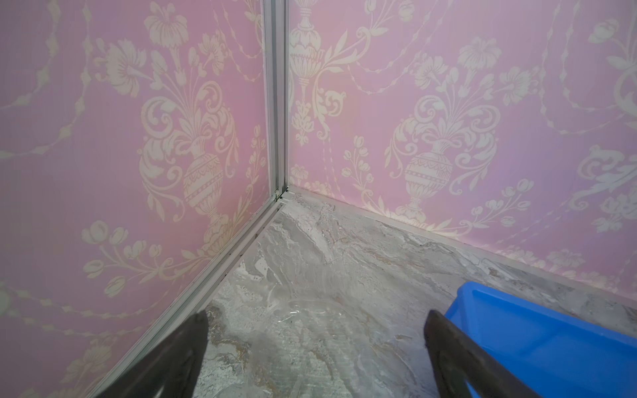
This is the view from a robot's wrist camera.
in the cam frame, jaws up or down toward the blue plastic bin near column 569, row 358
[A] down
[B] up
A
what's the forward distance to the blue plastic bin from the fingertips along the gripper's pointing direction
[A] 0.32 m
[B] 0.05 m
[C] 0.09 m
[D] 0.17 m
C
Find the left/right offset of the blue plastic bin relative to the tips of the gripper.
[A] 0.30 m right
[B] 0.30 m left
A
